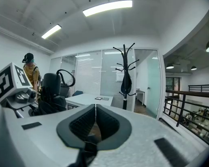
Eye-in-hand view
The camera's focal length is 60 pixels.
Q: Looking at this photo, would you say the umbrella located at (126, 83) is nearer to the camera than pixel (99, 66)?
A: yes
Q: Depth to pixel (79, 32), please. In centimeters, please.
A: Close to 222.7 centimeters.
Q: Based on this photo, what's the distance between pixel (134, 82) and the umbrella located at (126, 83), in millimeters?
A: I'd say 1264 millimeters.
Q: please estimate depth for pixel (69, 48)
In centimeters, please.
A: The camera is 243.9 centimeters from pixel (69, 48).
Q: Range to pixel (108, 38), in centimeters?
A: Around 202.2 centimeters.
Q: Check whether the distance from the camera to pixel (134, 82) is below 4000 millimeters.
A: yes
